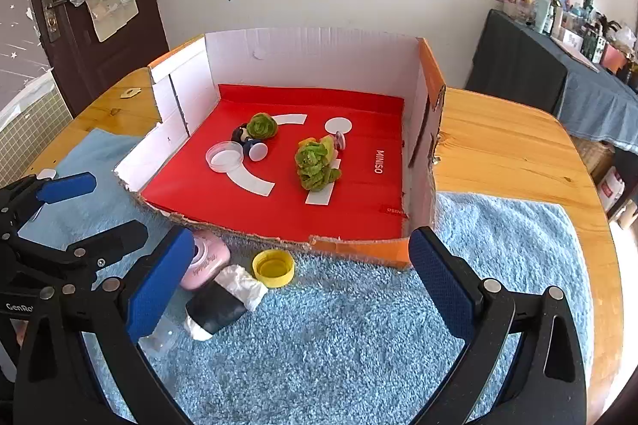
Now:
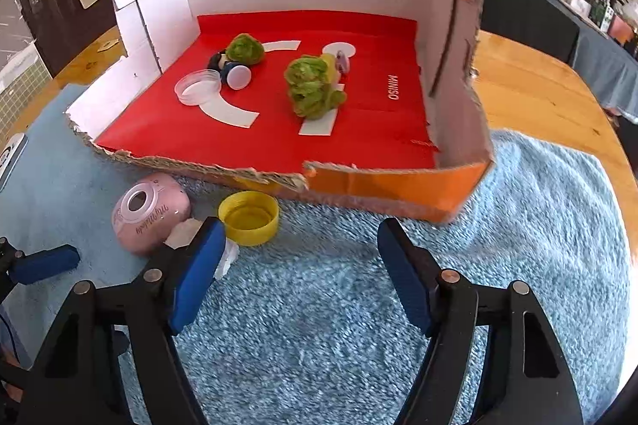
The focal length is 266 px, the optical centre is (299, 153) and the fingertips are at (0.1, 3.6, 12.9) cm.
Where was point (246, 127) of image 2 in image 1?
[265, 195]
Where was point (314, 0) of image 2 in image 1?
[319, 79]
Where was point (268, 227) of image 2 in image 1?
[286, 276]
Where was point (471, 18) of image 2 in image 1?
[435, 120]
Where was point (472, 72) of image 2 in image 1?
[434, 160]
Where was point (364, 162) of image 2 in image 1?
[347, 233]
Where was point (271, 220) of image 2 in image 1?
[288, 271]
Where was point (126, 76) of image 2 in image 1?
[161, 141]
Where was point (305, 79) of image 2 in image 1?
[311, 164]
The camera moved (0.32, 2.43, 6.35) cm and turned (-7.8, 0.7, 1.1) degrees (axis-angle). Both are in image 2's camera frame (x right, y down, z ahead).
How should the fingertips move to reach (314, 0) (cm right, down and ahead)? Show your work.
In image 1: (319, 79)
Lens distortion: too large to triangulate
Depth ≈ 24.2 cm
Right of the camera ≈ 1.5 cm
Down from the camera ≈ -15.9 cm
Offset = (right, down, depth) − fingertips = (1.5, -15.9, 24.2) − (0.1, 3.6, 12.9) = (1.4, -19.5, 11.3) cm
Between the fingers? no
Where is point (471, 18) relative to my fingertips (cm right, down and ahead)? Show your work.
In image 1: (435, 120)
Lens distortion: too large to triangulate
Depth ≈ 11.0 cm
Right of the camera ≈ 9.5 cm
Down from the camera ≈ -7.5 cm
Offset = (right, down, depth) − fingertips = (9.5, -7.5, 11.0) − (0.1, 3.6, 12.9) = (9.4, -11.1, -1.9) cm
Between the fingers? no
